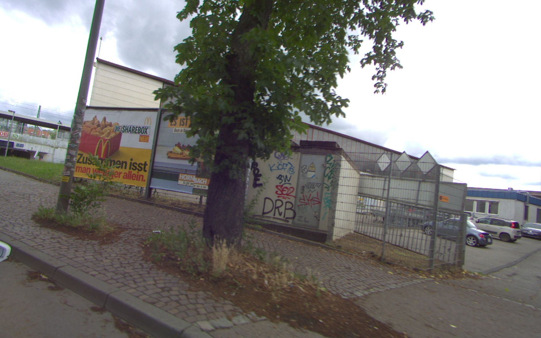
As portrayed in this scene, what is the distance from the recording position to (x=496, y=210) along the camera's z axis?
3543 centimetres

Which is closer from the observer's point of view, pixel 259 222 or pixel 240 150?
pixel 240 150

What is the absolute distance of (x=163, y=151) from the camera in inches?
367

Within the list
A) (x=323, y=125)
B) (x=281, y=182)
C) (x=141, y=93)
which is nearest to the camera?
(x=323, y=125)

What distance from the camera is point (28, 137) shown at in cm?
4054

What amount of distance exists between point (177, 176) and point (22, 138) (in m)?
45.1

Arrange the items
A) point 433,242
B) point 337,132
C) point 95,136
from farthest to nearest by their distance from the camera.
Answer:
point 337,132
point 95,136
point 433,242

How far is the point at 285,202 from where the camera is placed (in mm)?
8278

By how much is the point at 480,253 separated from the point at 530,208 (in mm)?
28644

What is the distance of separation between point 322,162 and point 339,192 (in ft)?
3.17

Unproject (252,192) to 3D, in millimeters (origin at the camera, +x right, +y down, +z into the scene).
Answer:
(-594, 491, 8777)

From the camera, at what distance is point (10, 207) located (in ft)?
19.6

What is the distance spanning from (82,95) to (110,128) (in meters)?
5.19

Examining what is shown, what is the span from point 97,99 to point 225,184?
23669mm

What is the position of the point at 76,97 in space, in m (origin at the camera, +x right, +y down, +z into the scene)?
(-3.81, -1.48, 5.42)

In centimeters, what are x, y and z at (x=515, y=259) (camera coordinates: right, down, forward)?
(1102, 362, 1256)

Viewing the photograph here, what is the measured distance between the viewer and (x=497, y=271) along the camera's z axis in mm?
9137

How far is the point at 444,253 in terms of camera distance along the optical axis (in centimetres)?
658

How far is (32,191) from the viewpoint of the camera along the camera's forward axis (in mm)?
8624

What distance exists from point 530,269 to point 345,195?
8.43 m

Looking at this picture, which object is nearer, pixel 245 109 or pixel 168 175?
pixel 245 109

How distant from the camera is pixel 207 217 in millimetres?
8230

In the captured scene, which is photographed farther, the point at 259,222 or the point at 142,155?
the point at 142,155
